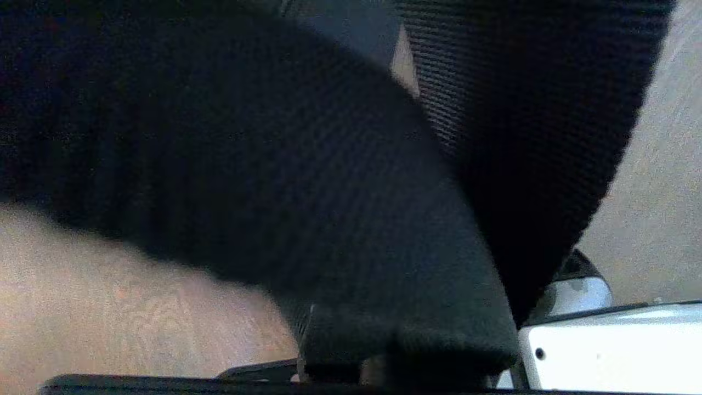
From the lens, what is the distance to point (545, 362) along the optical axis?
0.418m

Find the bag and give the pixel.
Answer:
(307, 219)

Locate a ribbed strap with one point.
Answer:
[521,110]
